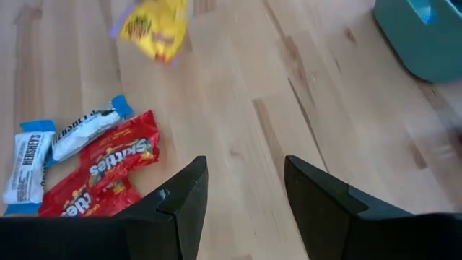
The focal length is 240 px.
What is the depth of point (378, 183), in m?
0.207
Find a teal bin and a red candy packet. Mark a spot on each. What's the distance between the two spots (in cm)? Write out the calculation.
Teal bin: at (419, 22), depth ≈ 19.9 cm
Red candy packet: at (124, 150), depth ≈ 21.5 cm
Difference across the image ≈ 28.1 cm
Depth difference = 21.5 - 19.9 = 1.6 cm
Total distance = √(difference across the image² + depth difference²) = √(28.1² + 1.6²) = 28.1 cm
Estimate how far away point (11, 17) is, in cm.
30.4
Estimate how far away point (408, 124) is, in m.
0.222
